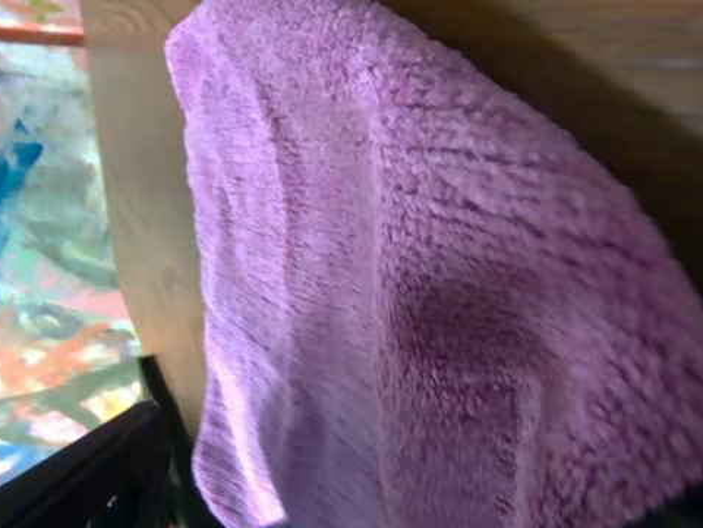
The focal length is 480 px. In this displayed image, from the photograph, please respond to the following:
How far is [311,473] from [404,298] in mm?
119

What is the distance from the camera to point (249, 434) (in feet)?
0.843

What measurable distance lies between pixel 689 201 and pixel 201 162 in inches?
9.12

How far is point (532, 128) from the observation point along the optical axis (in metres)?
0.081

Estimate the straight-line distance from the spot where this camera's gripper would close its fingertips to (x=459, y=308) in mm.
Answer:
34

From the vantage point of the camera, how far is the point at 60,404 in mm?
1258

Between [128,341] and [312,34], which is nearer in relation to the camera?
[312,34]

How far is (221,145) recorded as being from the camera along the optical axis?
0.223 metres

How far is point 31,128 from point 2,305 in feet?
1.363

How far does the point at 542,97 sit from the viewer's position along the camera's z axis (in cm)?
8.7

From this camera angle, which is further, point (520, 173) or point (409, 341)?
point (409, 341)

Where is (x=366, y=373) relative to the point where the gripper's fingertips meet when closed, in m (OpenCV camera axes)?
(0.006, 0.001, 0.058)

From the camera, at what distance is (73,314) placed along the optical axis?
1180 mm

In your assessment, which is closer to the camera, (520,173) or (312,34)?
(520,173)

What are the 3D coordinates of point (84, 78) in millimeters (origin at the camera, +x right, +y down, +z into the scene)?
(-562, -390, 986)

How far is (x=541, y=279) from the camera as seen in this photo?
0.081m

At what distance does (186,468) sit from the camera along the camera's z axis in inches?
17.76

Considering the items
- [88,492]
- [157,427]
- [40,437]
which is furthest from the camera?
[40,437]

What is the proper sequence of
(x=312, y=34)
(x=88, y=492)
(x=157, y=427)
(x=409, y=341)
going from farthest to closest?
(x=312, y=34) → (x=409, y=341) → (x=157, y=427) → (x=88, y=492)

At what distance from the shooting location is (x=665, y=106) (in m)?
0.070

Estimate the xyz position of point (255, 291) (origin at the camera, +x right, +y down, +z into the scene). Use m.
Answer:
(-0.044, 0.013, 0.221)

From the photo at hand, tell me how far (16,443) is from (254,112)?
4.752 feet

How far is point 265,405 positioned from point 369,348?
98 mm

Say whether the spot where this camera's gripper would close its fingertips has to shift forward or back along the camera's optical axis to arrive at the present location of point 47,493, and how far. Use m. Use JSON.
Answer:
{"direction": "back", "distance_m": 0.035}

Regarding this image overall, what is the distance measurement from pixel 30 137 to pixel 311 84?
108.5cm

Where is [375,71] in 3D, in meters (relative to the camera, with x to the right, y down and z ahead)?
(0.005, -0.043, 0.106)

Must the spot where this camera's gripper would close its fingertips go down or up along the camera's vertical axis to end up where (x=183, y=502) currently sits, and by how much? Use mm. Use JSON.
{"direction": "down", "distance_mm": 182}
